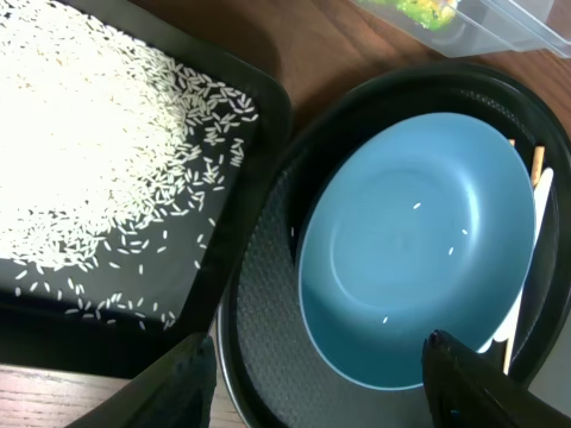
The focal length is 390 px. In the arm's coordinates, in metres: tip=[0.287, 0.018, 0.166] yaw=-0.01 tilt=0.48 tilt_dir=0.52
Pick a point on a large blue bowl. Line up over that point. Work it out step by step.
Large blue bowl: pixel (416, 250)
Going straight down, the gripper lands at: (209, 212)
Error right in the picture ≈ 0.164 m
Error up in the picture ≈ -0.045 m
Picture right, in the arm's axes = (cos(yaw), sin(yaw)) = (cos(-0.01), sin(-0.01)) = (1.000, -0.010)
Picture up, in the arm's axes = (-sin(yaw), cos(yaw)) = (0.010, 1.000)
Move = error right * picture right + error up * picture up = 0.164 * (1.000, -0.010) + (-0.045) * (0.010, 1.000) = (0.164, -0.047) m
Target = tip + move = (0.287, 0.018) + (0.164, -0.047) = (0.451, -0.029) m
Length of the move = sqrt(0.164^2 + (-0.047)^2) = 0.171 m
Already lined up (within 0.02 m)? 0.171 >= 0.02, so no
